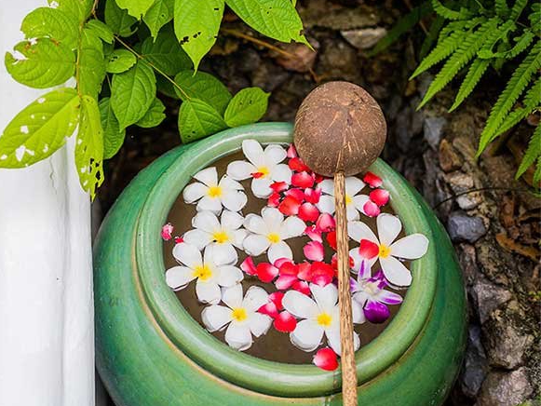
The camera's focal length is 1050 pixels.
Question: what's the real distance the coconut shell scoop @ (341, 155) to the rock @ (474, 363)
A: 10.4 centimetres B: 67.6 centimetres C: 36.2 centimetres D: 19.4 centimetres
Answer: C

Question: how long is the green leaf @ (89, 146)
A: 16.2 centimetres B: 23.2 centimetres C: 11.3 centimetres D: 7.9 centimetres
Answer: C

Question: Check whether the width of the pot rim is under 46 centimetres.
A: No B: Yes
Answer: B

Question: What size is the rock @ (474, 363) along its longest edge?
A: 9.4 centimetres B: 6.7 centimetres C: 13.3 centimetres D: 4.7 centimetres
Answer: A

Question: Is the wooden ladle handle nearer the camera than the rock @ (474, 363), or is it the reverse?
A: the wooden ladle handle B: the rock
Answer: A

